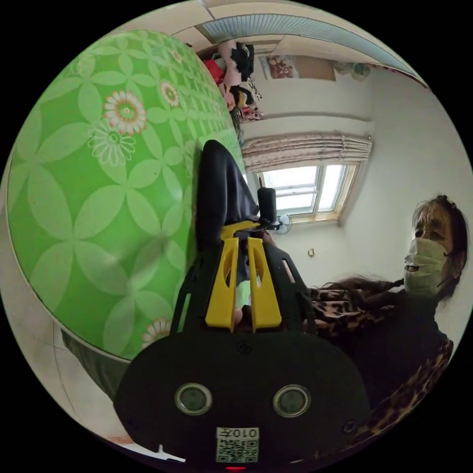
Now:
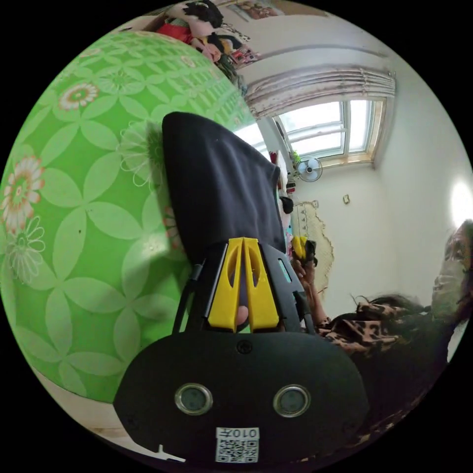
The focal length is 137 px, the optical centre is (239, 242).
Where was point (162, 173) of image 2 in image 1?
[196, 213]
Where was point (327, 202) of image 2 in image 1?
[293, 254]
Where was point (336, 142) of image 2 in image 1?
[307, 202]
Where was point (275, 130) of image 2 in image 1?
[256, 185]
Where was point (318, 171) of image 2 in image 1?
[287, 226]
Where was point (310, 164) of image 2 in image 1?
[282, 219]
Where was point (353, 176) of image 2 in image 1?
[319, 232]
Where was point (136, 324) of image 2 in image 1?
[167, 309]
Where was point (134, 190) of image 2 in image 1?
[183, 219]
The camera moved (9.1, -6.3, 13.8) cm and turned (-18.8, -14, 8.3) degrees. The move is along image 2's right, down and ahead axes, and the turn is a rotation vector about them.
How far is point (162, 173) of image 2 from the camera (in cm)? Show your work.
Match in image 1: (196, 213)
Lens distortion: too large to triangulate
Depth by eye ≈ 21.7 cm
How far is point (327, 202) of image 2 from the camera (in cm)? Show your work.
Match in image 1: (293, 254)
Lens distortion: too large to triangulate
Depth by eye ≈ 338.7 cm
